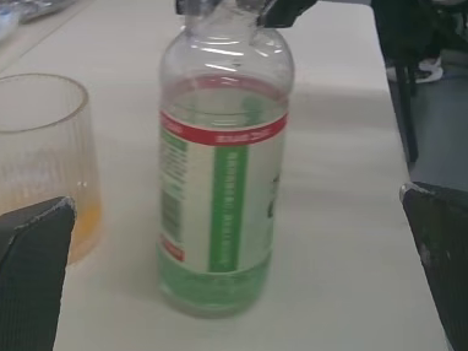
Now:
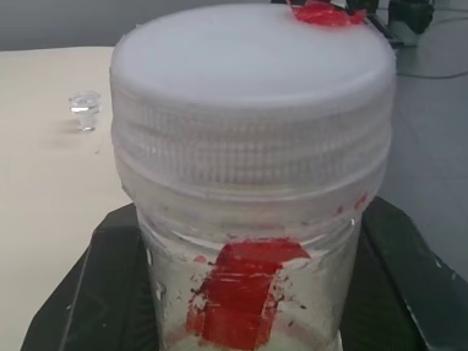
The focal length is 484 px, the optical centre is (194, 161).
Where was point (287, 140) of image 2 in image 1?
out of view
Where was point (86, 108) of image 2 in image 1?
hidden
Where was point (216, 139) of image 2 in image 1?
out of view
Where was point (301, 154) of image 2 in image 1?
out of view
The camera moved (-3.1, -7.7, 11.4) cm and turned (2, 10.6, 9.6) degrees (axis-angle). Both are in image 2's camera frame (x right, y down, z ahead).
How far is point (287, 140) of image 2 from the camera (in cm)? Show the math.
Match in image 1: out of view, so can't triangulate
Estimated depth: about 5.3 cm
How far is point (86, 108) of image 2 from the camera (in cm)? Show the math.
Match in image 1: hidden, so can't triangulate
Estimated depth: about 43.4 cm
